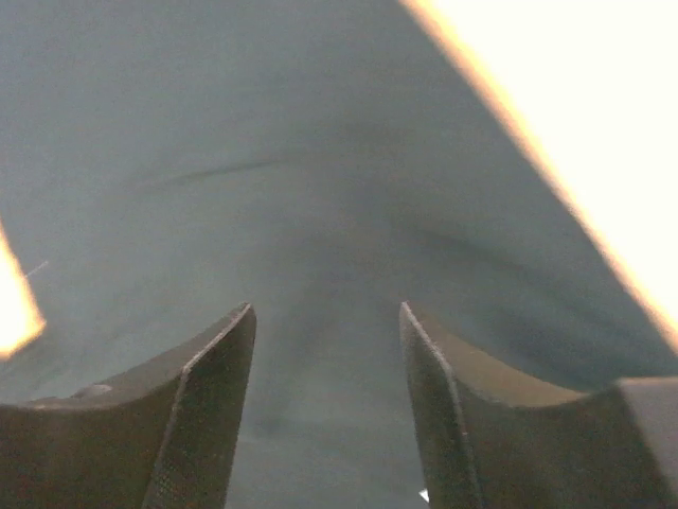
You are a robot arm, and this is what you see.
Check which of the point at <203, 243> and the point at <453, 427> is farther from the camera.
the point at <203, 243>
At what distance from the camera does the point at <367, 124> appear? Give it in cm.
22.7 centimetres
What is the true 3D distance from the point at <626, 132> to the point at <467, 164>? Give it in cm.
7.5 centimetres
Check whether the distance from the camera to the point at <467, 164> is below 10 centimetres. Return a boolean.
false
Find the distance between the point at <545, 422> and the camera. Give it in cm.
4.5 centimetres
Is the point at <563, 39> more distant from the camera than 40 centimetres? Return a boolean.
false
